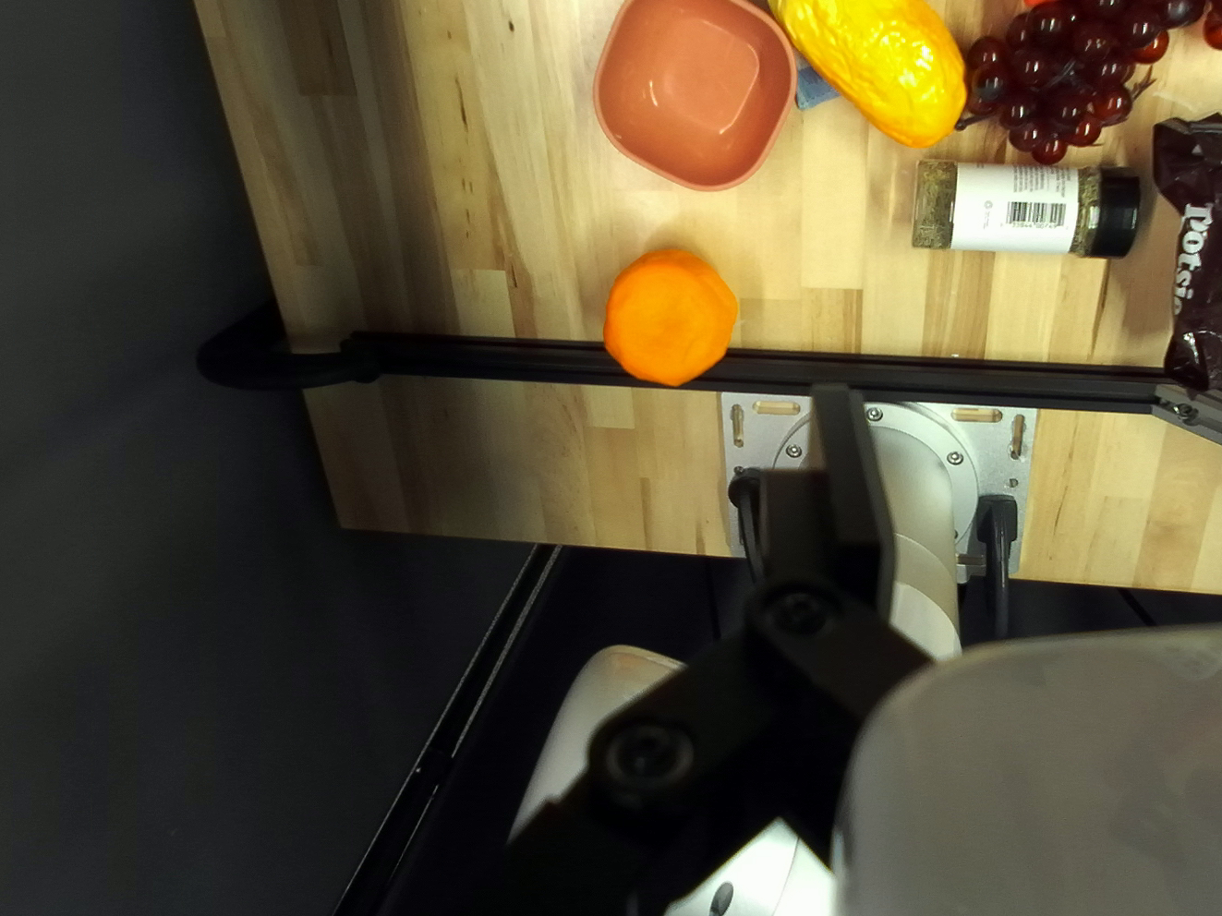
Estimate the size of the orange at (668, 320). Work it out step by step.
Physical size ≈ 7.1 cm
Edges: (651, 381), (688, 253)
Size in the image = sqrt((688 - 651)^2 + (381 - 253)^2) = 133 px
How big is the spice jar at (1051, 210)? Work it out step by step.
Physical size ≈ 10.7 cm
Edges: (914, 204), (1139, 214)
Size in the image = sqrt((1139 - 914)^2 + (214 - 204)^2) = 225 px
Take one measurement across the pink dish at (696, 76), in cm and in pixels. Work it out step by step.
Physical size ≈ 9.6 cm
Edges: (607, 40), (780, 126)
Size in the image = sqrt((780 - 607)^2 + (126 - 40)^2) = 193 px
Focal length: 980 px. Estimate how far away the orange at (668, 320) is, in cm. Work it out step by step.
Distance from the camera = focal length * physical size / size in the image = 980 * 7.1 / 133 = 52.3 cm
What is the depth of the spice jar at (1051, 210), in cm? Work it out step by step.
Distance from the camera = focal length * physical size / size in the image = 980 * 10.7 / 225 = 46.6 cm
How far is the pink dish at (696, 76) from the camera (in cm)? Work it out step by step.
Distance from the camera = focal length * physical size / size in the image = 980 * 9.6 / 193 = 48.7 cm
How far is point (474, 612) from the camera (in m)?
0.986
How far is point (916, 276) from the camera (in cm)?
54.5
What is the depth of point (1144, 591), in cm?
67.9
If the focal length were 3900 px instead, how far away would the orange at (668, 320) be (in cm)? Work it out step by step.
Distance from the camera = focal length * physical size / size in the image = 3900 * 7.1 / 133 = 208.2 cm
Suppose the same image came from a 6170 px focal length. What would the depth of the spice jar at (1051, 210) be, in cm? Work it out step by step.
Distance from the camera = focal length * physical size / size in the image = 6170 * 10.7 / 225 = 293.4 cm
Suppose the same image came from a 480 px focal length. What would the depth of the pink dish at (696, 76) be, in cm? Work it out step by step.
Distance from the camera = focal length * physical size / size in the image = 480 * 9.6 / 193 = 23.9 cm
